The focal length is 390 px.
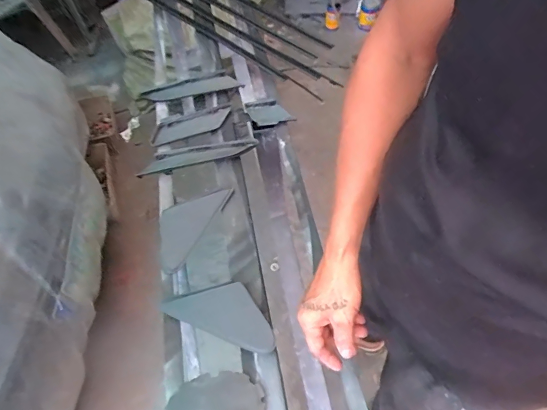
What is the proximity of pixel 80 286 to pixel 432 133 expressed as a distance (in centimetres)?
99.9

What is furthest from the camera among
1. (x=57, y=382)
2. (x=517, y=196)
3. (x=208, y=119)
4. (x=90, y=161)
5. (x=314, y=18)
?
(x=314, y=18)

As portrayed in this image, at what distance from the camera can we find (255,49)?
0.932 meters

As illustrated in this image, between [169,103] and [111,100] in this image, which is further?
[111,100]

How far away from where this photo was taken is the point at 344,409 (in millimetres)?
1153

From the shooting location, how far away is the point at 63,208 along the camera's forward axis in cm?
105.3

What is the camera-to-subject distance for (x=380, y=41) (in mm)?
386

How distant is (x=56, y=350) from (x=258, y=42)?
87.5 centimetres

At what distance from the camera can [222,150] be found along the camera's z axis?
732 millimetres

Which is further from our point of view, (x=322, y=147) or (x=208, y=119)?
(x=322, y=147)

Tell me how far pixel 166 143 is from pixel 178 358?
402 millimetres

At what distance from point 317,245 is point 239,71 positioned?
970 millimetres

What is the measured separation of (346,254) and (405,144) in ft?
0.453

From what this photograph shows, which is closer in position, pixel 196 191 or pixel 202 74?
pixel 196 191

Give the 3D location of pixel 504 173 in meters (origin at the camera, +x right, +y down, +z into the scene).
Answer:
(0.144, -0.020, 0.240)

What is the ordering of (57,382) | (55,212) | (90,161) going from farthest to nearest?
(90,161)
(55,212)
(57,382)

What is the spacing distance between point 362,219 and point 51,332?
0.819m

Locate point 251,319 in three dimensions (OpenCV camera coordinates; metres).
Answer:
(-0.033, 0.168, 0.564)

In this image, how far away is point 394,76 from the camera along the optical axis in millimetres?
396

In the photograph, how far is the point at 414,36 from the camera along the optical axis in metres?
0.345

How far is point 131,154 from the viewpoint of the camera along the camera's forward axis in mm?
1696

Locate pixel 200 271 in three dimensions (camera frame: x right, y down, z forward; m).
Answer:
(-0.117, 0.107, 0.622)

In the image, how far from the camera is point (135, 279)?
1.382 metres
